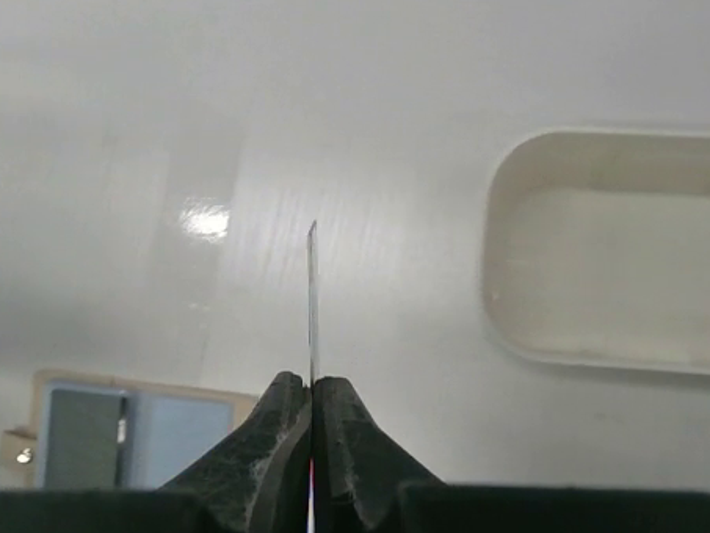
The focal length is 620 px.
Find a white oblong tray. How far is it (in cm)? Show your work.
Position in the image: (670, 253)
Edges: (654, 368), (662, 135)
Span in pixels = sqrt((662 - 654)^2 + (368 - 135)^2) = 233 px
True span ≈ 12.0 cm
Depth = focal length * true span / span in pixels = 620 * 12.0 / 233 = 31.9 cm
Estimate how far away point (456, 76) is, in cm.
35.3
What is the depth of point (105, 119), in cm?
40.5
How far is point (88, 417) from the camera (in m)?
0.387
